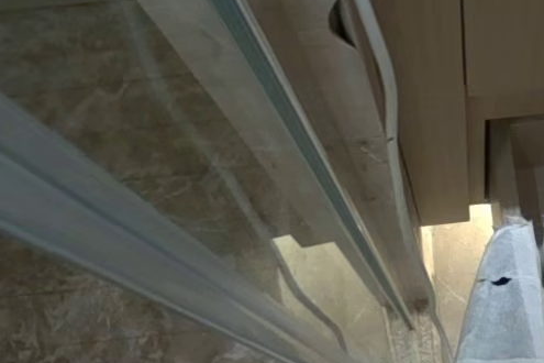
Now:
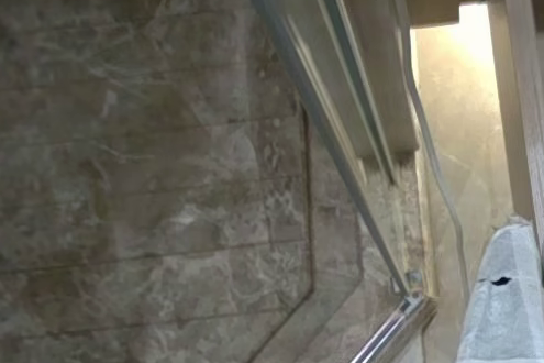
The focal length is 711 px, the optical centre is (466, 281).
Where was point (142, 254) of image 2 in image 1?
out of view
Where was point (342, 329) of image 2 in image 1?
out of view
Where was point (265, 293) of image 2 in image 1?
out of view
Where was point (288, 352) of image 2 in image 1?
out of view
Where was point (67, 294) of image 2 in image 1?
out of view
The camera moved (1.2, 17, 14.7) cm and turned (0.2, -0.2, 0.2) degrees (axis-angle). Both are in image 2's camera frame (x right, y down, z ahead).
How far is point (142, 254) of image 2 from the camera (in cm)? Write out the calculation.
Same point in image 1: out of view, so can't triangulate
Depth by eye: about 78.0 cm
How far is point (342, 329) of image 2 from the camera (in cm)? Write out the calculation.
Same point in image 1: out of view, so can't triangulate
Depth by eye: about 75.0 cm
